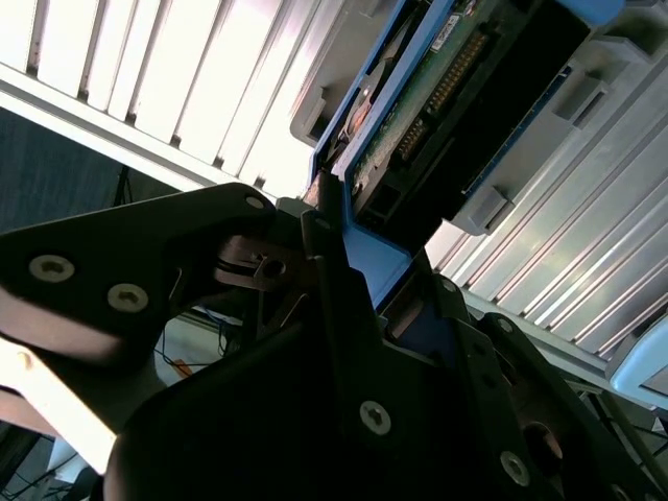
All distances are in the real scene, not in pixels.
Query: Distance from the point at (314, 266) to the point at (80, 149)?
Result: 137.8 cm
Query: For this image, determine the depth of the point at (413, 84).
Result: 13.0 cm
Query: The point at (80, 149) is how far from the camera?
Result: 121.5 cm
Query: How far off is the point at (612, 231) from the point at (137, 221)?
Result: 44.3 cm
